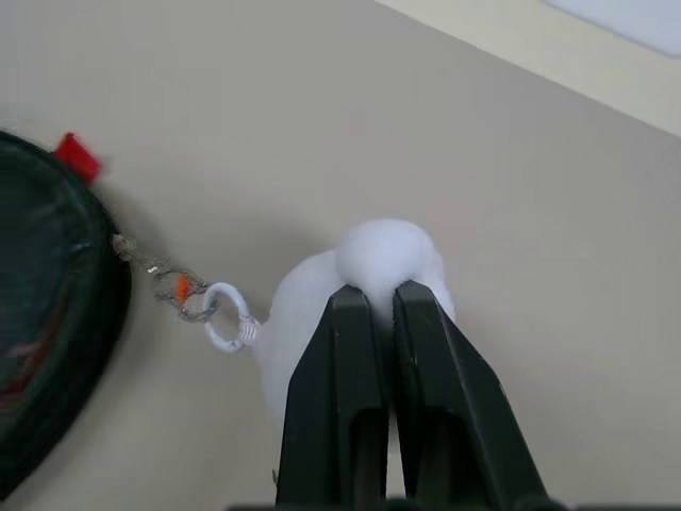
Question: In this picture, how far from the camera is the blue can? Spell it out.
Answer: not found

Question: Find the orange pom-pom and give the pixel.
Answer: not in the image

Question: How far off is the white pom-pom from whoever took this picture? Spell it out.
Answer: nine centimetres

